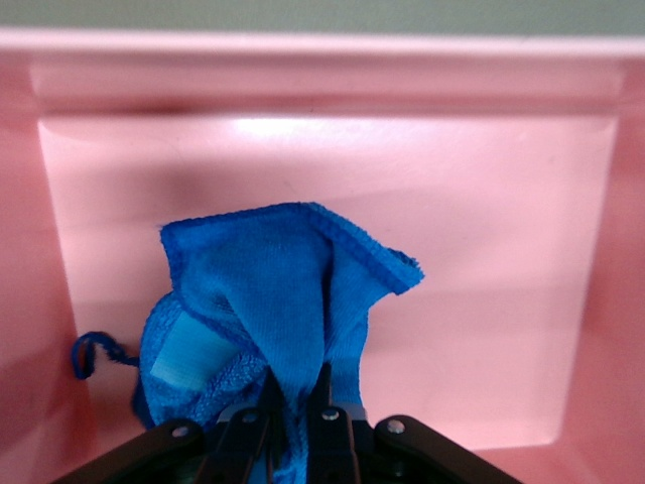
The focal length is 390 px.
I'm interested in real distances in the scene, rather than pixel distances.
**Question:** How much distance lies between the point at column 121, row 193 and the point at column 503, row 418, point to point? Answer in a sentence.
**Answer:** They're about 0.265 m apart.

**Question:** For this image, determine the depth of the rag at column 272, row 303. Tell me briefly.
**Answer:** Around 0.143 m.

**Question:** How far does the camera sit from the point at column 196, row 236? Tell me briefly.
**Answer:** Roughly 0.159 m.

